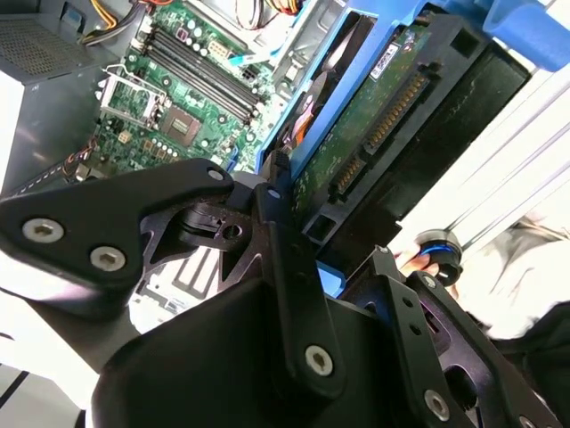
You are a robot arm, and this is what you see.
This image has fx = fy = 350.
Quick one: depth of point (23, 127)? Approx. 308 mm
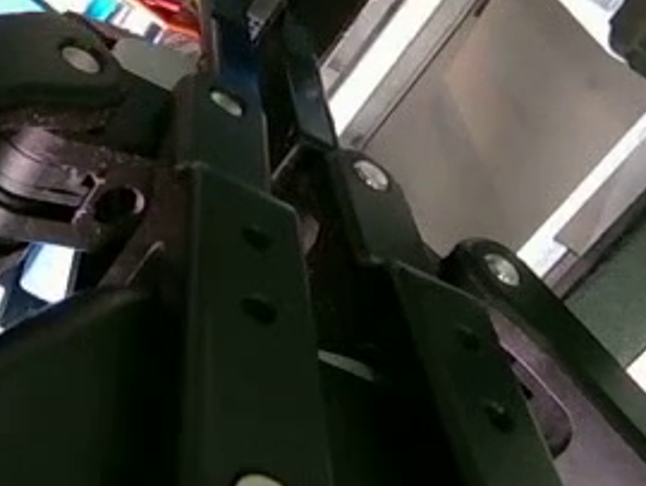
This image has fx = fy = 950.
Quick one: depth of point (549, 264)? Approx. 172 mm
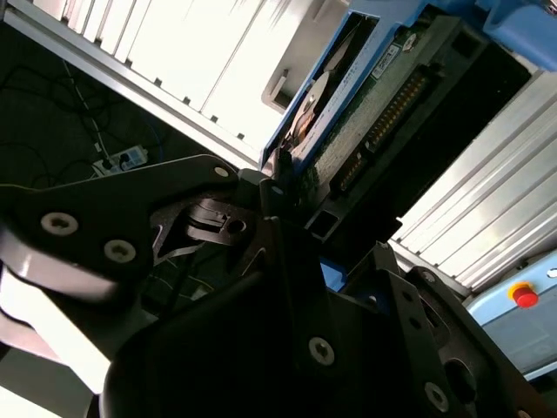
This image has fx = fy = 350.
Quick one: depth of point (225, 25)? Approx. 387 mm
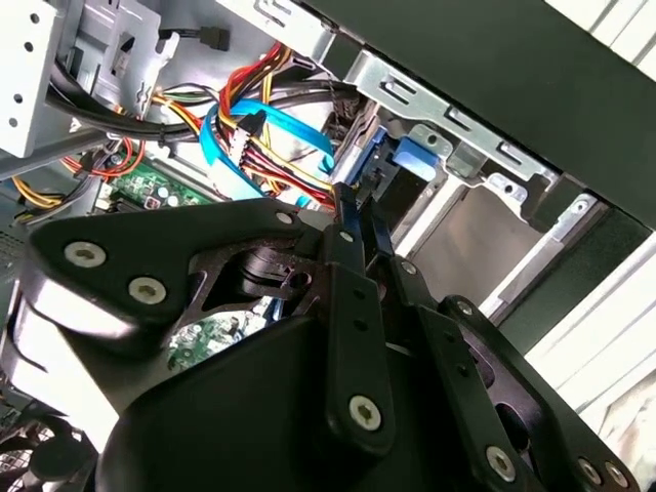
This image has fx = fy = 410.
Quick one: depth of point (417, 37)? Approx. 122 mm
